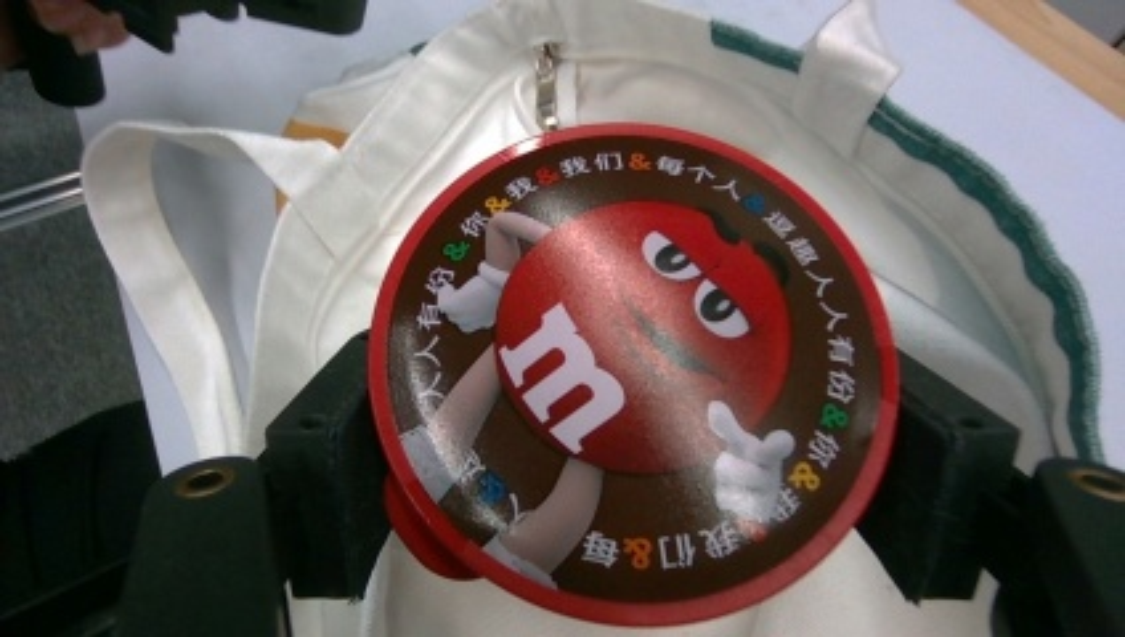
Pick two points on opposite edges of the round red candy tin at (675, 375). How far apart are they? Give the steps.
Actual size ≈ 6.7 cm
Edges: (372, 375), (895, 375)
Size in pixels = 895 - 372 = 523 px
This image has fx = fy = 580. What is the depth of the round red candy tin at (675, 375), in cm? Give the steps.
Distance = focal length × actual size / size in pixels = 580 × 6.7 / 523 = 7.4 cm
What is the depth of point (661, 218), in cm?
8.2
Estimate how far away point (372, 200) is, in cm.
20.8
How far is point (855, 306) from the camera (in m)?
0.077
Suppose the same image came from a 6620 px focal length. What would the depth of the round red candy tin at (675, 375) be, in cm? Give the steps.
Distance = focal length × actual size / size in pixels = 6620 × 6.7 / 523 = 84.8 cm
